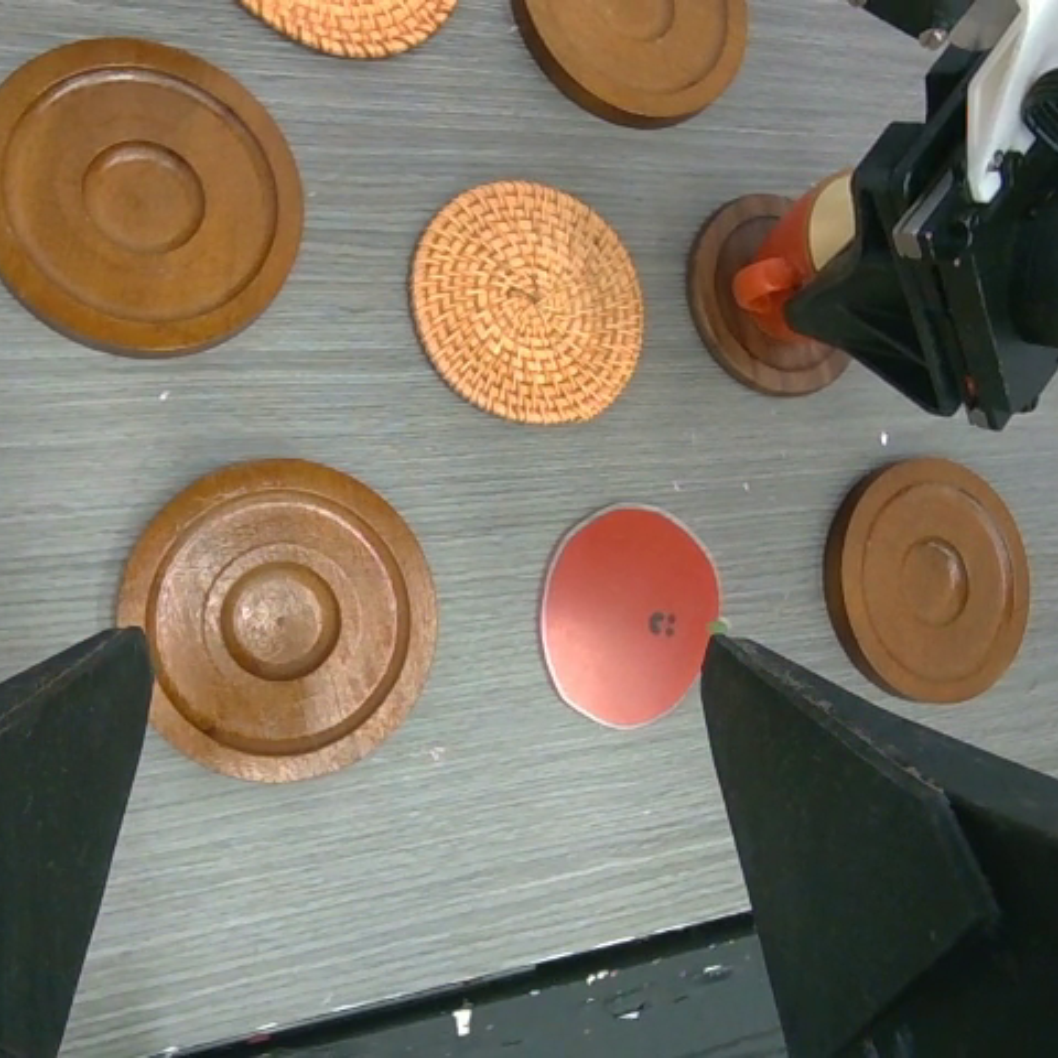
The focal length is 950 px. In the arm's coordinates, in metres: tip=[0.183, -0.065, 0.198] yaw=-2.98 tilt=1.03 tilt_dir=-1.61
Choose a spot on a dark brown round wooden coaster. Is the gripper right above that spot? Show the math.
Dark brown round wooden coaster: at (274, 596)
Going straight down, the gripper lands at: (251, 650)
Error right in the picture ≈ 0.007 m
Error up in the picture ≈ 0.018 m
Picture right, in the arm's axes = (cos(yaw), sin(yaw)) = (cos(-2.98), sin(-2.98)) = (-0.987, -0.161)
Picture up, in the arm's axes = (-sin(yaw), cos(yaw)) = (0.161, -0.987)
Move = error right · picture right + error up · picture up = 0.007 · (-0.987, -0.161) + 0.018 · (0.161, -0.987) = (-0.004, -0.019) m
New position = tip + move = (0.183, -0.065) + (-0.004, -0.019) = (0.179, -0.084) m
Length of the move = √((-0.004)² + (-0.019)²) = 0.019 m
Lined up (within 0.02 m)? 0.019 < 0.02, so yes
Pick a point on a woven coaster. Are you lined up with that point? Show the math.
Woven coaster: at (527, 287)
Going straight down, the gripper lands at: (251, 650)
Error right in the picture ≈ 0.103 m
Error up in the picture ≈ 0.140 m
Picture right, in the arm's axes = (cos(yaw), sin(yaw)) = (cos(-2.98), sin(-2.98)) = (-0.987, -0.161)
Picture up, in the arm's axes = (-sin(yaw), cos(yaw)) = (0.161, -0.987)
Move = error right · picture right + error up · picture up = 0.103 · (-0.987, -0.161) + 0.140 · (0.161, -0.987) = (-0.079, -0.155) m
New position = tip + move = (0.183, -0.065) + (-0.079, -0.155) = (0.104, -0.220) m
Length of the move = √((-0.079)² + (-0.155)²) = 0.174 m
Lined up (within 0.02 m)? 0.174 ≥ 0.02, so no
